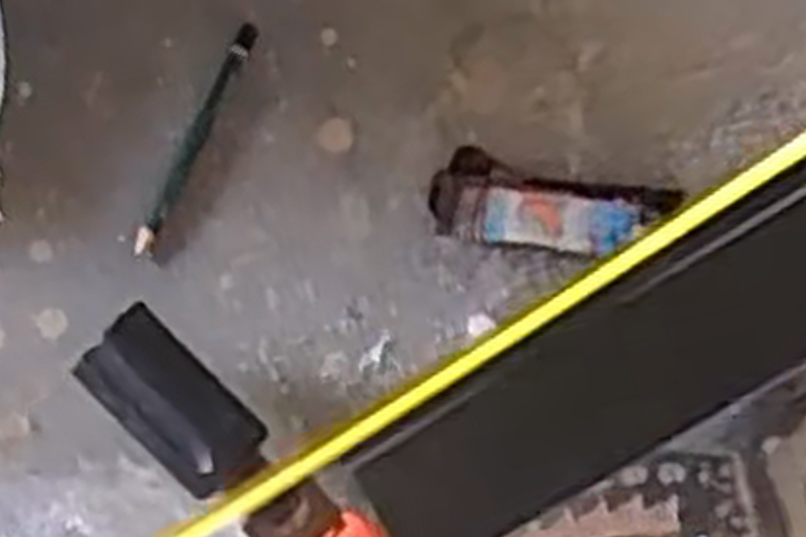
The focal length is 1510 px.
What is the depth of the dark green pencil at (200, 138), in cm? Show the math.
Edges: (252, 22), (137, 256)
Real size parallel to the image plane ≈ 11.3 cm
Apparent size = √((252 - 137)² + (256 - 22)²) = 261 px
Distance = focal length × real size / apparent size = 1510 × 11.3 / 261 = 65.4 cm
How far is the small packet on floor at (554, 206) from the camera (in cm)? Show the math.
Edges: (434, 174), (660, 222)
Real size parallel to the image plane ≈ 9.9 cm
Apparent size = √((660 - 434)² + (222 - 174)²) = 231 px
Distance = focal length × real size / apparent size = 1510 × 9.9 / 231 = 64.7 cm
